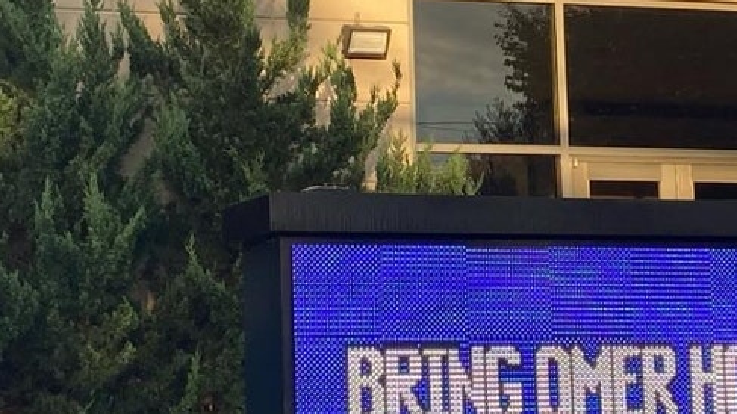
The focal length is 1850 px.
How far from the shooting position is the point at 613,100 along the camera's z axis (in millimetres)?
16245

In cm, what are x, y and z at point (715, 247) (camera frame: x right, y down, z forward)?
(146, 17, 780)

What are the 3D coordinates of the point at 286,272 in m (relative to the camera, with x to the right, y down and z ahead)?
(-0.32, 0.26, 7.24)

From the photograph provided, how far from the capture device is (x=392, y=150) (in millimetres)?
13975

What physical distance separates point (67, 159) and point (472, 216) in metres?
6.00

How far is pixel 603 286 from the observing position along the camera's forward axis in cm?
765

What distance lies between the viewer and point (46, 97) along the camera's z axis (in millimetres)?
12698

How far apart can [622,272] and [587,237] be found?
211 millimetres

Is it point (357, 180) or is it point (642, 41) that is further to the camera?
point (642, 41)

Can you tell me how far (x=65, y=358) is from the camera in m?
12.4

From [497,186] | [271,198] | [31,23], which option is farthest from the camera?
[497,186]

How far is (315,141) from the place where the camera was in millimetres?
13703

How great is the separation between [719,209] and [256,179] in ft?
19.0

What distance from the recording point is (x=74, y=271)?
12.4 m

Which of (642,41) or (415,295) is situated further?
(642,41)

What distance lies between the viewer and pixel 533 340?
752cm

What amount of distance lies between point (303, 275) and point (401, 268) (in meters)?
0.41

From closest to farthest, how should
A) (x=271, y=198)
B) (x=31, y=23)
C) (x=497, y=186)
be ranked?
1. (x=271, y=198)
2. (x=31, y=23)
3. (x=497, y=186)

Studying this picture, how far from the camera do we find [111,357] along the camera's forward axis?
12.3 m

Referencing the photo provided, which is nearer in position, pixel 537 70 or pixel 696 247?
pixel 696 247

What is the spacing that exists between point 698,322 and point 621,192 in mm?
8509

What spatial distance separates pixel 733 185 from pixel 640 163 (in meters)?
0.93

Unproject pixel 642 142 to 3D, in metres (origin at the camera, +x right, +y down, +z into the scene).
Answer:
(2.40, -0.56, 16.24)
